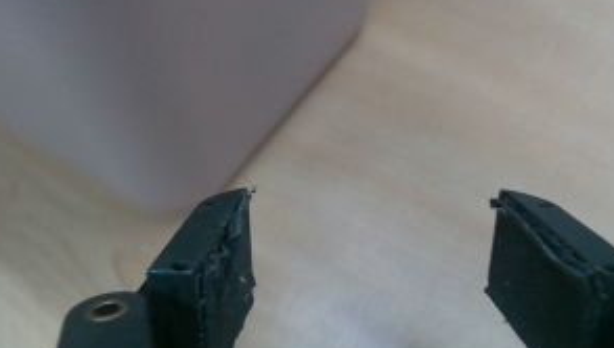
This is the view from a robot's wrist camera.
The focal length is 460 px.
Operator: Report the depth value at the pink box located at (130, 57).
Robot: 119 mm.
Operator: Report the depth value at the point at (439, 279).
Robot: 151 mm.
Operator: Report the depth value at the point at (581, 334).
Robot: 65 mm.
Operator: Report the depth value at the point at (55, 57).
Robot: 117 mm.
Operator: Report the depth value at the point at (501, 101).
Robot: 196 mm.
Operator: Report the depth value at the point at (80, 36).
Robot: 111 mm.
